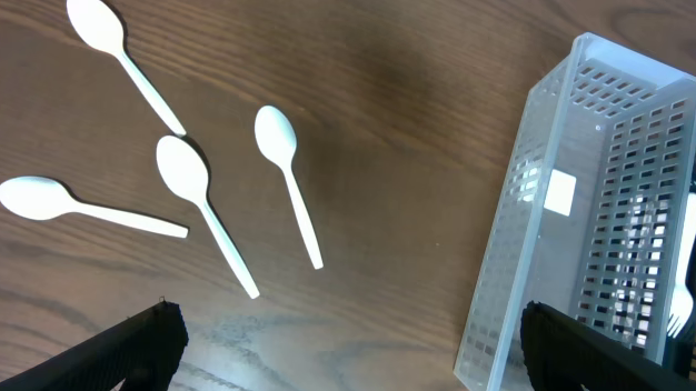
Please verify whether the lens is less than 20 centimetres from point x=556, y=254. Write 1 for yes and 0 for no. 0
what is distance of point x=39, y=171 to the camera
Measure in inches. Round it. 13
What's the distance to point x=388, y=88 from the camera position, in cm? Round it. 38
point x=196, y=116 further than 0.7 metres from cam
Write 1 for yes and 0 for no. 0
